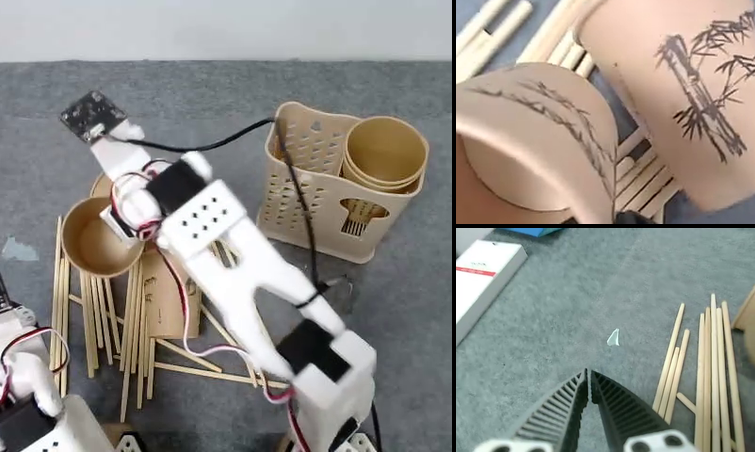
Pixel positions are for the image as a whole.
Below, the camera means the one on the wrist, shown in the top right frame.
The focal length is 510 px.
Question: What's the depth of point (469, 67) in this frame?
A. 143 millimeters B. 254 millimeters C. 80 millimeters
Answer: B.

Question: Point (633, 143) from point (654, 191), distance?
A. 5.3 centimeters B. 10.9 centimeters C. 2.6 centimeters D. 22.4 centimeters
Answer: C.

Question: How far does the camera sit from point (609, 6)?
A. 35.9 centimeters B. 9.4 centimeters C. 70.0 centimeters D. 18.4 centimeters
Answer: D.

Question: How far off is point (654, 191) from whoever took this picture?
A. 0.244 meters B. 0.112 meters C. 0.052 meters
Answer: A.

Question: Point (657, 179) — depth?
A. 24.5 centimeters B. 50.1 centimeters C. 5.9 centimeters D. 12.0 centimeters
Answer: A.

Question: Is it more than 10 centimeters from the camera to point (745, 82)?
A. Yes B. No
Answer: A.

